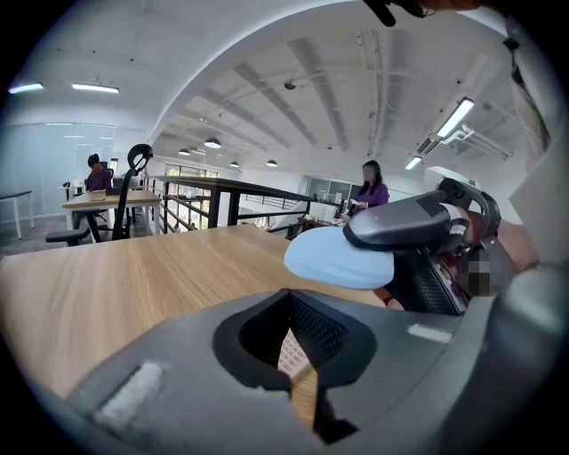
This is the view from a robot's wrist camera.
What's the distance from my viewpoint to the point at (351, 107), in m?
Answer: about 2.69 metres
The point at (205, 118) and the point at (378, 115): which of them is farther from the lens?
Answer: the point at (205, 118)
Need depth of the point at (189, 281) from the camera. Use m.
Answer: about 0.26 metres
